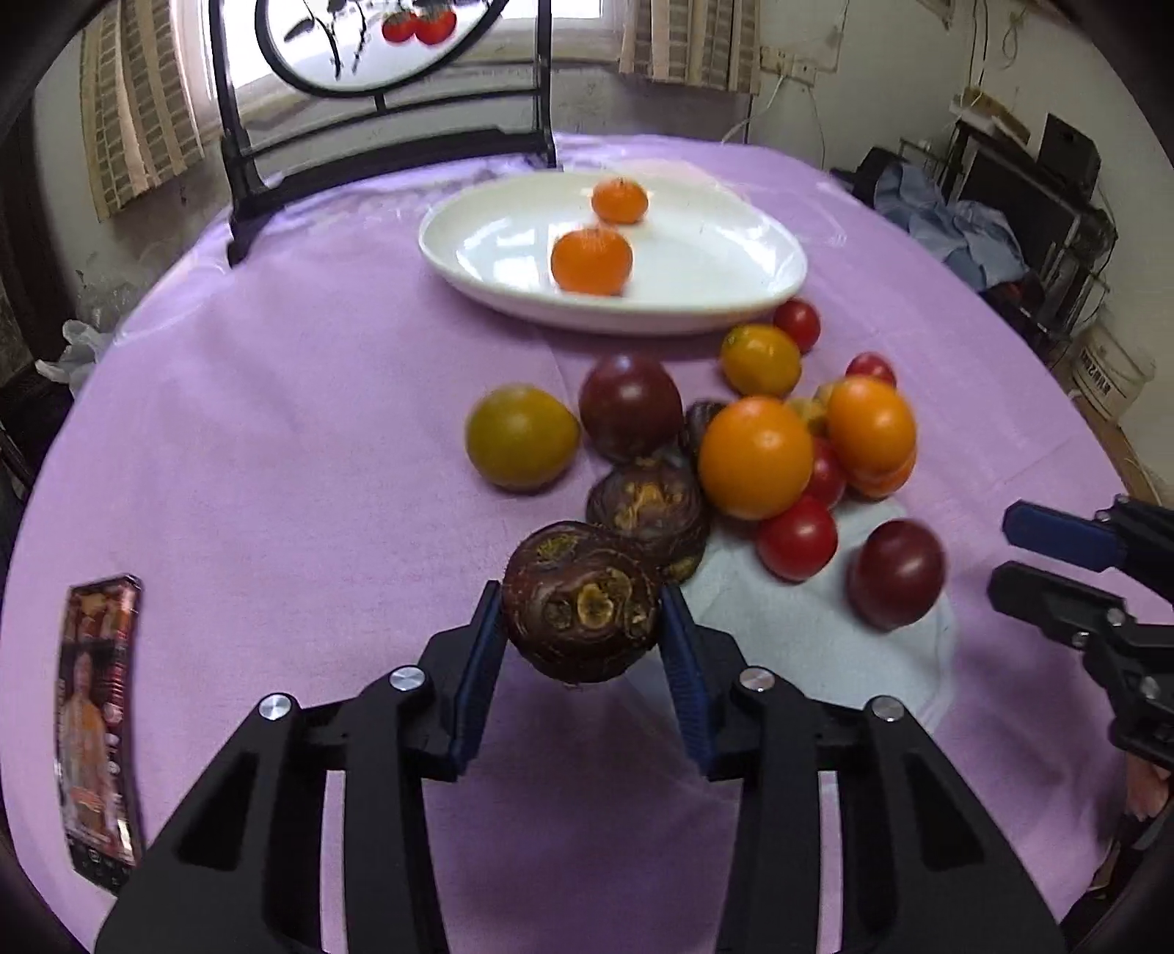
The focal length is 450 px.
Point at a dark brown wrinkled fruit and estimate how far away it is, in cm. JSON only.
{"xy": [580, 601], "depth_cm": 10.5}
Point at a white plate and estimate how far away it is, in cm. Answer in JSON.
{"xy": [715, 263], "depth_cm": 28.5}
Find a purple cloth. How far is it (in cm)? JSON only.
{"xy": [263, 452], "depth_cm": 17.7}
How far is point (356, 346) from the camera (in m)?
0.223
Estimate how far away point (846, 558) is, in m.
0.158
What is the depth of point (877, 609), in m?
0.128
